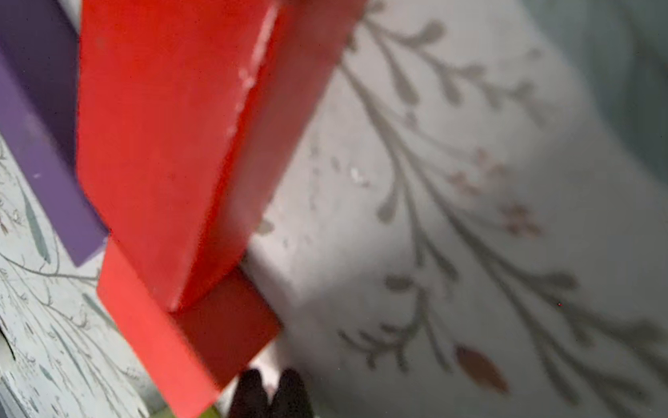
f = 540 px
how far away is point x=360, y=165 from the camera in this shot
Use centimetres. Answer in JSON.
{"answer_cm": 6.6}
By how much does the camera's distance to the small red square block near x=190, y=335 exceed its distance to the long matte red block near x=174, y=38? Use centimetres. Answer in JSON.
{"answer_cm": 3.8}
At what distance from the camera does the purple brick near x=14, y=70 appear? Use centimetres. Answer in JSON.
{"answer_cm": 8.7}
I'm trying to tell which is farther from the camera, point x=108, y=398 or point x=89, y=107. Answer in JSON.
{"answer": "point x=108, y=398"}
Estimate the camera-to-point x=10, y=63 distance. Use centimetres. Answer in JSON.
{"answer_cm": 8.7}
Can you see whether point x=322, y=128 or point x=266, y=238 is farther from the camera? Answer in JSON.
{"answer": "point x=266, y=238"}
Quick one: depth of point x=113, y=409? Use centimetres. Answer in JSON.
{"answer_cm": 21.9}
